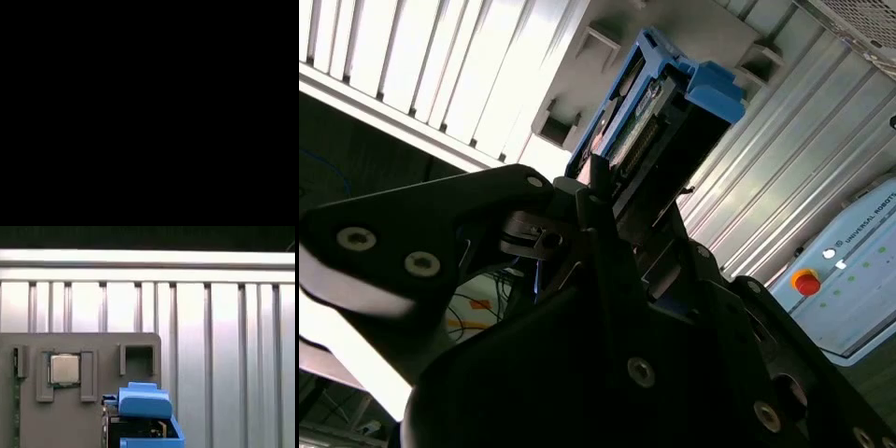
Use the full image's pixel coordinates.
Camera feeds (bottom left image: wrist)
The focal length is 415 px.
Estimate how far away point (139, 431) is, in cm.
13.4
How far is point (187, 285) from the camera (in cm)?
46.9
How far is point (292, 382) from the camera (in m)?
0.465
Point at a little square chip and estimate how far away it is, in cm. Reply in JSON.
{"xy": [66, 369], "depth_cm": 44.1}
